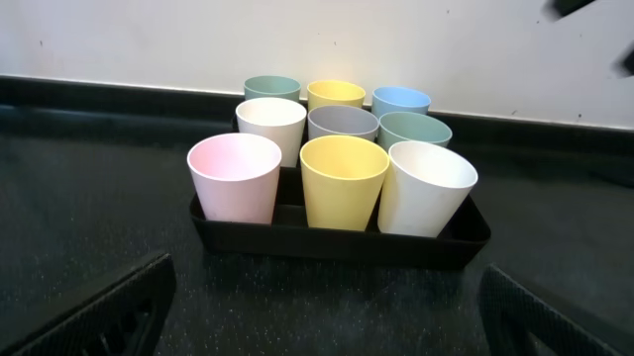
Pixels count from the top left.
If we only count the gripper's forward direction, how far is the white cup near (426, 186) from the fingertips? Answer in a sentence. Looking down the gripper's axis, the fingertips are behind the white cup near (426, 186) by 0.156 m.
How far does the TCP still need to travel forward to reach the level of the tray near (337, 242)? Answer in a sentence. The remaining forward travel before the fingers are even with the tray near (337, 242) is 0.154 m.
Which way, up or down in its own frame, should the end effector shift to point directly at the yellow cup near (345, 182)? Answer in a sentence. In the tool frame, the vertical direction toward the yellow cup near (345, 182) is down.
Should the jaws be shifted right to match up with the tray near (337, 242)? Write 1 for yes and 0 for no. 1
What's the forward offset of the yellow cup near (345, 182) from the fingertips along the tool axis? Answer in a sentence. The yellow cup near (345, 182) lies ahead of the gripper tips, along the gripper axis, by 0.155 m.
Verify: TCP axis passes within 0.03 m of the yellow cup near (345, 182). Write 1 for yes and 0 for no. 0
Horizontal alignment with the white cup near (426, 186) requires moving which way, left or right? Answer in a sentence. With the gripper as reference, the white cup near (426, 186) sits to the right.
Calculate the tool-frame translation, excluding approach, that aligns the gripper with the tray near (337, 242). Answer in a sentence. In the tool frame, pointing the fingers straight at the tray near (337, 242) calls for a shift of 0.013 m to the right and 0.099 m down.
